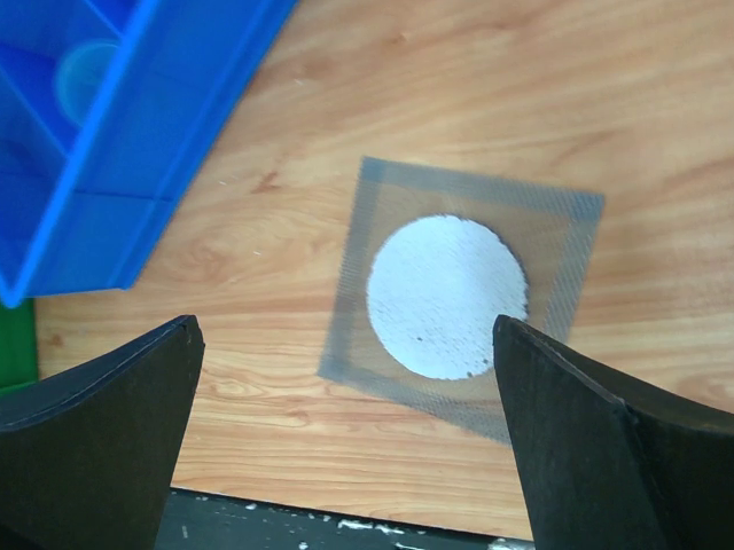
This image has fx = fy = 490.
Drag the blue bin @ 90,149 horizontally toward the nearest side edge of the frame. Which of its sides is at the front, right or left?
Left.

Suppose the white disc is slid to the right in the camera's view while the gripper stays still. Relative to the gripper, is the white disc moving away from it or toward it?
Away from it.

